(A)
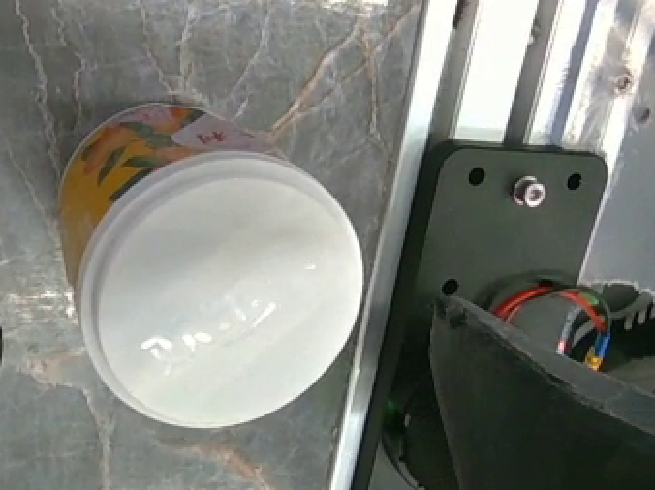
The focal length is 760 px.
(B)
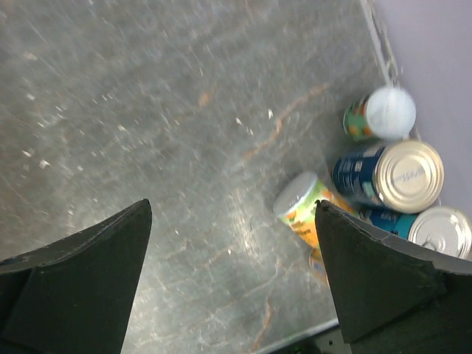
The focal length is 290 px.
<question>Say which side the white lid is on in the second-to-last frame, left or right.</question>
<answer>left</answer>
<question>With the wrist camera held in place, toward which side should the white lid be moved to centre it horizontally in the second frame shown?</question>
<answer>left</answer>
